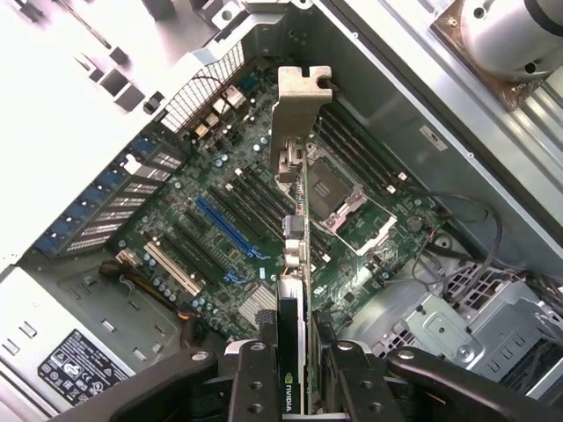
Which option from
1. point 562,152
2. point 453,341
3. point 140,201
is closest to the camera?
point 453,341

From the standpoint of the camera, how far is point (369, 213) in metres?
0.43

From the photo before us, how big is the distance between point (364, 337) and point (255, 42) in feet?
1.24

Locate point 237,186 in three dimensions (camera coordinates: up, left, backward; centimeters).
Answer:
(3.5, 5.2, -42.0)

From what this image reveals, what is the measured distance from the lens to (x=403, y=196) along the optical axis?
435 millimetres

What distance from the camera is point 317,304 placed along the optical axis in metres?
0.44

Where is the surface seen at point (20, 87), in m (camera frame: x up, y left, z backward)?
(0.163, 0.330, -0.435)

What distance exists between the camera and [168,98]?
27.7cm

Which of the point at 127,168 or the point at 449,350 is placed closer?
the point at 127,168

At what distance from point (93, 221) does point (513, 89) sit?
529 millimetres

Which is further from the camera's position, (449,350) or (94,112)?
(94,112)

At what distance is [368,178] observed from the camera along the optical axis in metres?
0.43

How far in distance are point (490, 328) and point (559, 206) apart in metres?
0.23

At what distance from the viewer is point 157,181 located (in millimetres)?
397

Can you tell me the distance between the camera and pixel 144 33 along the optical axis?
1.424 ft

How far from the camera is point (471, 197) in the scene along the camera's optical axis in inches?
13.69

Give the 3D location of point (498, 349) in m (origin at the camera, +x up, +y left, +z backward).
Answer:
(-0.143, -0.232, -0.364)

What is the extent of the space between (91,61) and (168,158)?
177 mm

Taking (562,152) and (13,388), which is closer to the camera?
(13,388)

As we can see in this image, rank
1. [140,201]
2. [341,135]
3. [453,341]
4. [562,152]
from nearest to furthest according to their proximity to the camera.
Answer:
1. [453,341]
2. [140,201]
3. [341,135]
4. [562,152]

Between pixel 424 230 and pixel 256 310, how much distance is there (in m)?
0.23

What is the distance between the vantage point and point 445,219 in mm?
437

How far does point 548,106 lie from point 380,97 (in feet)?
0.99
